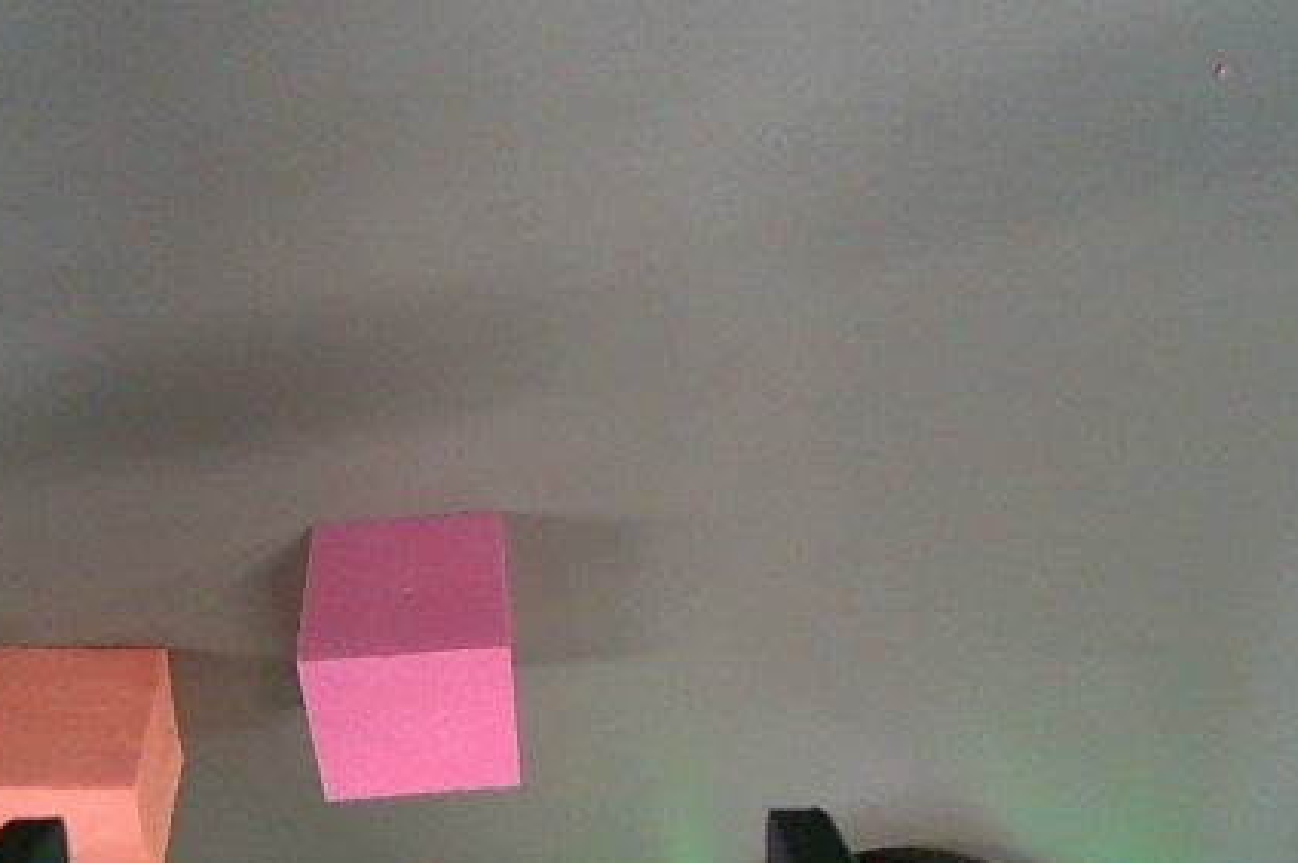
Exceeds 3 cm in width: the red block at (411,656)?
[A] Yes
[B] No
A
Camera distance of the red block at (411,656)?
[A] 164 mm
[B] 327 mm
B
